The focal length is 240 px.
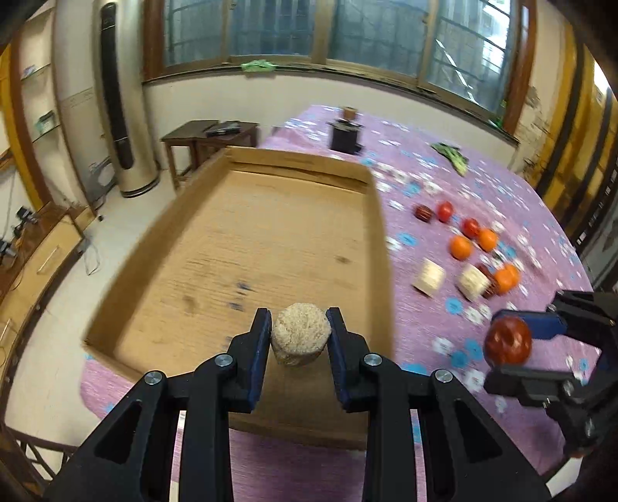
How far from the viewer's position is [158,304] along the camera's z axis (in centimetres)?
17.2

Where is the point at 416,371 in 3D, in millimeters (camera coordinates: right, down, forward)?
(99, 97, 161)

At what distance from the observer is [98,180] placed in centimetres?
140.1

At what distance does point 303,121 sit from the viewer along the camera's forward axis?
0.543m

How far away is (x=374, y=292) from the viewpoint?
0.197 m

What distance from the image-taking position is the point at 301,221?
0.862ft

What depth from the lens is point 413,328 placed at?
19.0cm

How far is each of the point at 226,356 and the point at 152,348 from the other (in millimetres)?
113

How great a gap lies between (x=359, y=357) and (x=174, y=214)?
0.214 meters

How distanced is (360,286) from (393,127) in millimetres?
639

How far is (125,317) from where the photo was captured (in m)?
0.153

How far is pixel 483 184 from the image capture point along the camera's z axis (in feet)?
1.467

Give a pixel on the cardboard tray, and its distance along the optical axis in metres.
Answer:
(376, 217), 0.246 metres

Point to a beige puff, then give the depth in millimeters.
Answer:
[301,339], 96 millimeters

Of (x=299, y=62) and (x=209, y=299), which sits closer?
(x=209, y=299)

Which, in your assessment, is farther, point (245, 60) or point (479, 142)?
point (245, 60)

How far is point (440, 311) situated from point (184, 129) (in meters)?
1.653

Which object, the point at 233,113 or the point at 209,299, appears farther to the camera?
the point at 233,113

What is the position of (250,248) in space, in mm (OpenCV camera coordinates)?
(-45, -4, 225)
